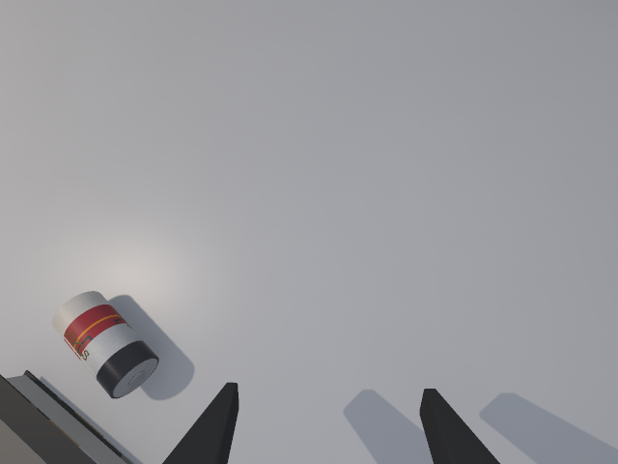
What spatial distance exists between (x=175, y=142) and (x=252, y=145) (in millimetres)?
49

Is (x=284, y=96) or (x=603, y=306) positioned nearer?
(x=603, y=306)

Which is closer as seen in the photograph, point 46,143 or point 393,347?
point 393,347

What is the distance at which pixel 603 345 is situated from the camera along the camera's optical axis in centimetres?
15.7

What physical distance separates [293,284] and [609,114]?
0.168m

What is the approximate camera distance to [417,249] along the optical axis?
181 mm

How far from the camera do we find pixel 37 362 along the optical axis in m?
0.213

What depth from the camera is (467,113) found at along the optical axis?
189mm

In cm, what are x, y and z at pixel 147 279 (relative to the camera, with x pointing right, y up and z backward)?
(-8.9, -2.6, -20.9)

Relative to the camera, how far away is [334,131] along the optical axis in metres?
0.203

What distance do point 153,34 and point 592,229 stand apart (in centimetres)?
26.9

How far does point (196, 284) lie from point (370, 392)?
0.103 m

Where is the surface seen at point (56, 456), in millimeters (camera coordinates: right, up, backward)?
(-121, -107, -181)

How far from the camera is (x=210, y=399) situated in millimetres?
188

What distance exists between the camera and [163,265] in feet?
0.683

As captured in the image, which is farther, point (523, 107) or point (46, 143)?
point (46, 143)

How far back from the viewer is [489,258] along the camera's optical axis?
6.83 inches
